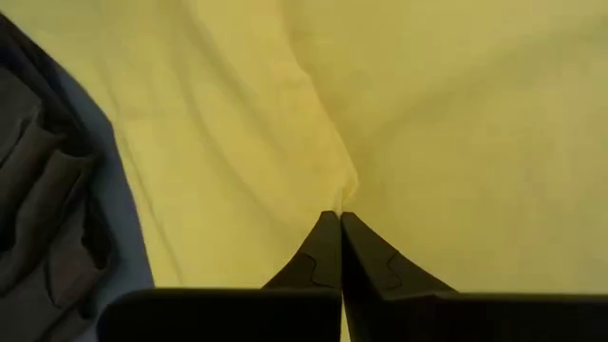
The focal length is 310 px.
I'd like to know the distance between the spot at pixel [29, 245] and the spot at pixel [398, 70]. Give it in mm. That's roughly 243 millimetres.
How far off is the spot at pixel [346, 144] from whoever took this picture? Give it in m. That's 0.162 metres.
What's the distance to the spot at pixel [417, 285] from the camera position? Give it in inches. About 2.4 inches.
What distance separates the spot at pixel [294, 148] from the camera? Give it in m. It's 0.165 metres away.
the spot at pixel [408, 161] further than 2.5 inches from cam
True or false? true
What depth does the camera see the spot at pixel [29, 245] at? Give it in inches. Roughly 7.5 inches from the viewpoint.
